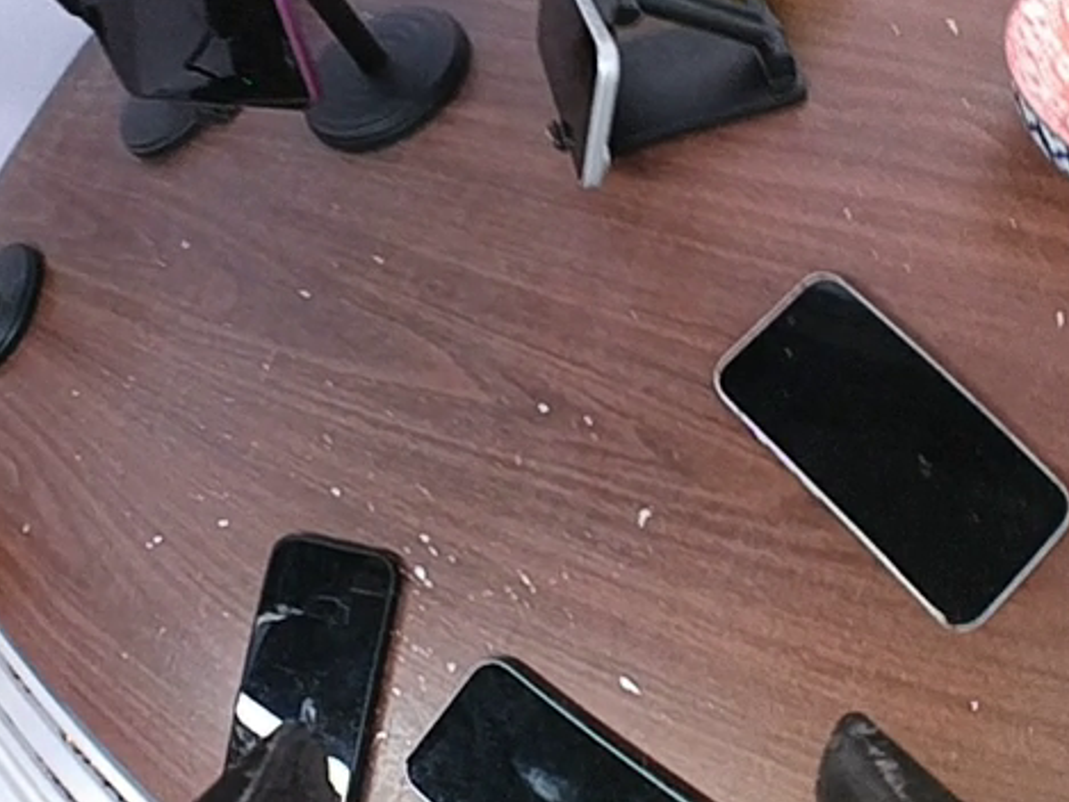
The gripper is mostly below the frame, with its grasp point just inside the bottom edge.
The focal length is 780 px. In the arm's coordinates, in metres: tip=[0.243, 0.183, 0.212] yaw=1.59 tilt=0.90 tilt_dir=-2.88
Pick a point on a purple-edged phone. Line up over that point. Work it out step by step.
Purple-edged phone: pixel (210, 37)
Where the gripper would land: (731, 713)
Gap right in the image ~ -0.178 m
Gap up in the image ~ 0.268 m
Image right, in the arm's axes = (cos(yaw), sin(yaw)) = (cos(1.59), sin(1.59)) = (-0.019, 1.000)
Image up, in the arm's axes = (-sin(yaw), cos(yaw)) = (-1.000, -0.019)
Move = gap right * image right + gap up * image up = -0.178 * (-0.019, 1.000) + 0.268 * (-1.000, -0.019) = (-0.265, -0.183) m
Target = tip + move = (0.243, 0.183) + (-0.265, -0.183) = (-0.022, 0.000) m
Distance to move = sqrt((-0.265)**2 + (-0.183)**2) = 0.322 m
Lined up already (within 0.02 m)? 0.322 >= 0.02, so no
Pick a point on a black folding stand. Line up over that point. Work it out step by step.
Black folding stand: pixel (707, 71)
Where the gripper would land: (731, 713)
Gap right in the image ~ 0.023 m, ignoring height (the point only appears left of the landing spot because of the viewpoint)
Gap up in the image ~ 0.299 m
Image right, in the arm's axes = (cos(yaw), sin(yaw)) = (cos(1.59), sin(1.59)) = (-0.019, 1.000)
Image up, in the arm's axes = (-sin(yaw), cos(yaw)) = (-1.000, -0.019)
Move = gap right * image right + gap up * image up = 0.023 * (-0.019, 1.000) + 0.299 * (-1.000, -0.019) = (-0.299, 0.017) m
Target = tip + move = (0.243, 0.183) + (-0.299, 0.017) = (-0.056, 0.200) m
Distance to move = sqrt((-0.299)**2 + 0.017**2) = 0.299 m
Lined up already (within 0.02 m)? 0.299 >= 0.02, so no
